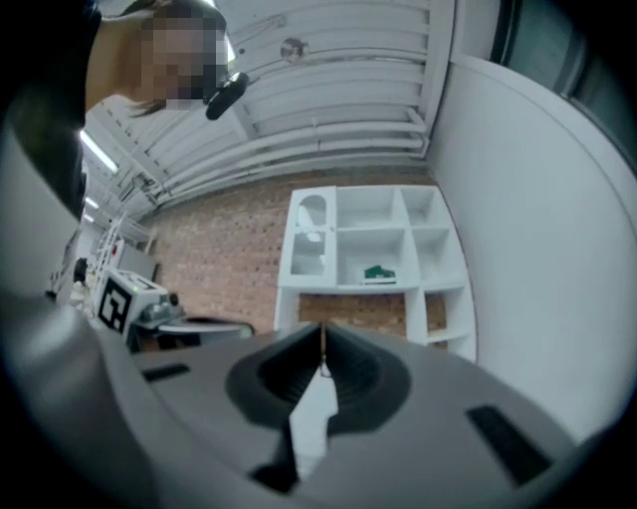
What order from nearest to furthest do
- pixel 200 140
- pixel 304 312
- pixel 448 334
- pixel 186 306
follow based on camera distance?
pixel 448 334 → pixel 304 312 → pixel 186 306 → pixel 200 140

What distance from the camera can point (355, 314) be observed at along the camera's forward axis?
0.913 metres

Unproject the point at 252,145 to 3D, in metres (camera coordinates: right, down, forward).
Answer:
(-0.662, -0.997, 1.191)

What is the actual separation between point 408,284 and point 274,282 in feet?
2.945

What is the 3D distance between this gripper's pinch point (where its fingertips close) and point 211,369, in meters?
0.075

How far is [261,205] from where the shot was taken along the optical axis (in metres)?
1.441

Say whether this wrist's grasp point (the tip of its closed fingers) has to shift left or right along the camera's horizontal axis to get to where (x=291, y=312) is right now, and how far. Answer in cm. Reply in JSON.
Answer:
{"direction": "left", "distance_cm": 17.7}

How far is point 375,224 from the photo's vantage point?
41.61 inches

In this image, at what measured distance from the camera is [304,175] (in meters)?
1.512

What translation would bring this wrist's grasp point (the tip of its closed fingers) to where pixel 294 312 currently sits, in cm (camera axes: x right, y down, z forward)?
(-16.8, 34.9, 80.1)

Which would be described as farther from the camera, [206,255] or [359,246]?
[206,255]

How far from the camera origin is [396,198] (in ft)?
2.907

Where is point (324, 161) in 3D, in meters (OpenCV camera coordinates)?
(0.035, -0.931, 1.449)

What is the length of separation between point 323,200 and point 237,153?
1.145m

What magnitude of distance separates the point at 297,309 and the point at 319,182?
3.882ft

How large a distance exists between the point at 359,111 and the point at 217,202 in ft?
6.353

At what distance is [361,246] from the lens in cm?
99.8

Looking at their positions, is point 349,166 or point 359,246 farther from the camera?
point 349,166

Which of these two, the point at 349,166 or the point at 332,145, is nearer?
the point at 332,145

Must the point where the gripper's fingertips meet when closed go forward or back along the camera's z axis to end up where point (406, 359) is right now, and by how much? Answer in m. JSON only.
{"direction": "back", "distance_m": 0.055}

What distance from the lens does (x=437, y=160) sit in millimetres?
1139

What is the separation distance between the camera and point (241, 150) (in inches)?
48.24

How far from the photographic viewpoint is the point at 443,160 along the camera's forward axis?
1044 millimetres

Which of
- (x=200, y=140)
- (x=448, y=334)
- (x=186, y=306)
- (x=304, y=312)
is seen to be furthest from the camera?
(x=200, y=140)

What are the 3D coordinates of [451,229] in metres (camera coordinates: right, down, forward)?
(0.753, -0.120, 0.708)

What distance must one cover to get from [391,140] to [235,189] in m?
1.806

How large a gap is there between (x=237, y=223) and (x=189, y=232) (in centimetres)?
81.9
